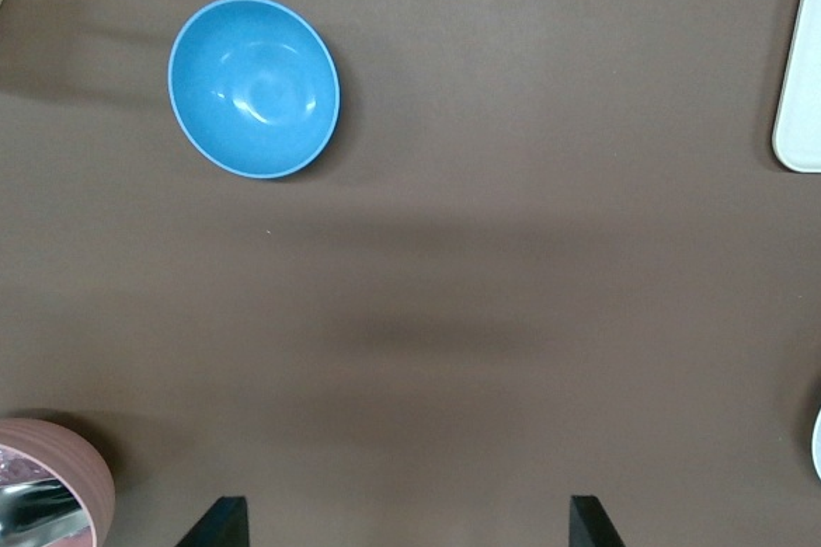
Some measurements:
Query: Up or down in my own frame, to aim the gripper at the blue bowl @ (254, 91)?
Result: up
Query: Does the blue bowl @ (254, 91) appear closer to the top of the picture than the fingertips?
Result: yes
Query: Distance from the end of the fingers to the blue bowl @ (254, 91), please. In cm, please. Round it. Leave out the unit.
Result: 41
